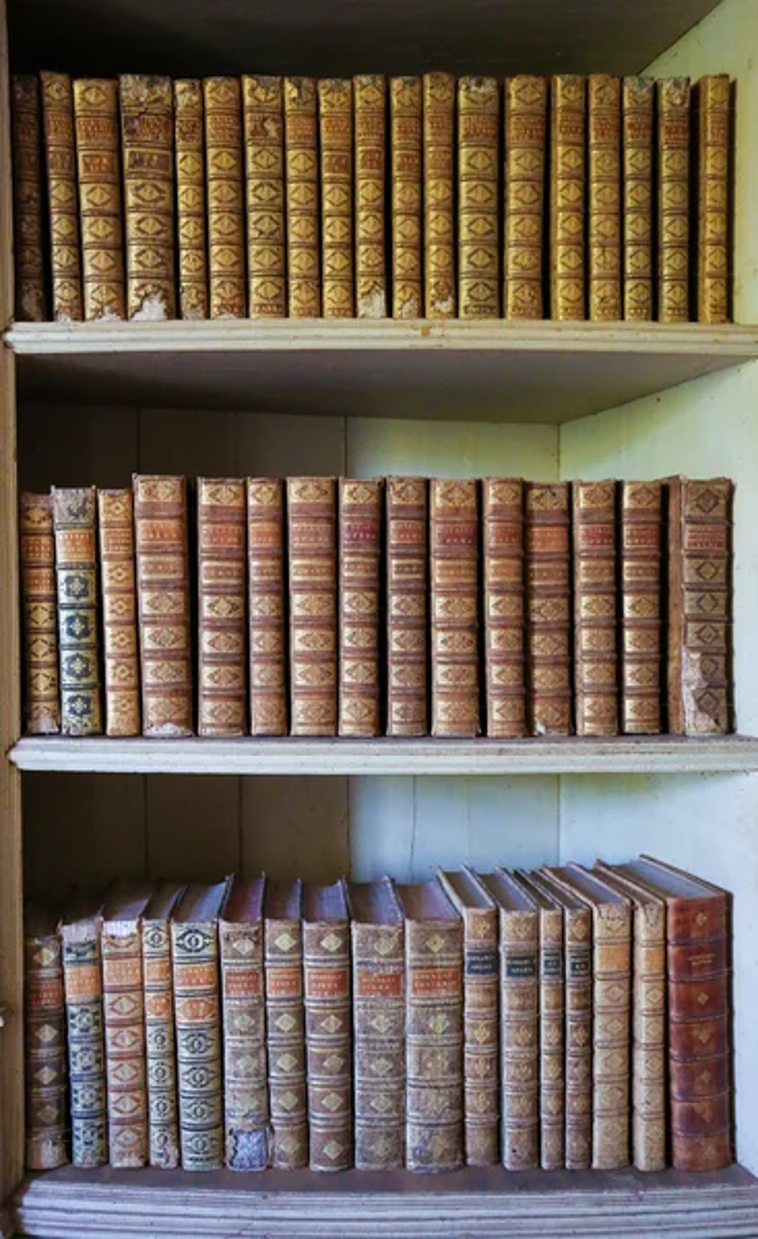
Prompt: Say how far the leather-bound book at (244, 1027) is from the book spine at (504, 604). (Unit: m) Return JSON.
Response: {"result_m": 0.328}

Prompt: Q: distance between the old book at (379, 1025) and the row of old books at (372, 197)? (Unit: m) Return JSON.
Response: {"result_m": 0.542}

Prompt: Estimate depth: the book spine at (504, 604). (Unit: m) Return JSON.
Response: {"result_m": 0.737}

